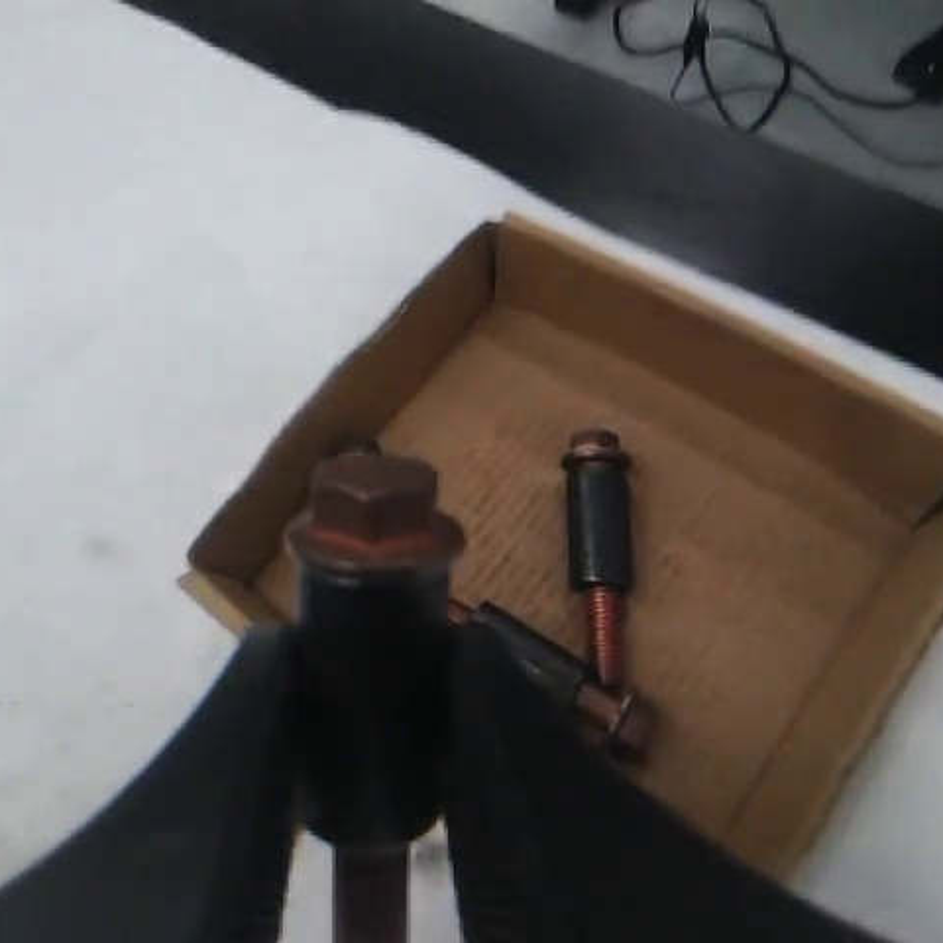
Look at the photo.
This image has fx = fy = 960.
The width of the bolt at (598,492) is 2 cm.
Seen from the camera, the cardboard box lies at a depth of 29 cm.
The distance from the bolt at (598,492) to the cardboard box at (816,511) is 7 cm.
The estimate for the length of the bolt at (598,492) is 7 cm.
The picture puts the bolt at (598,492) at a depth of 28 cm.
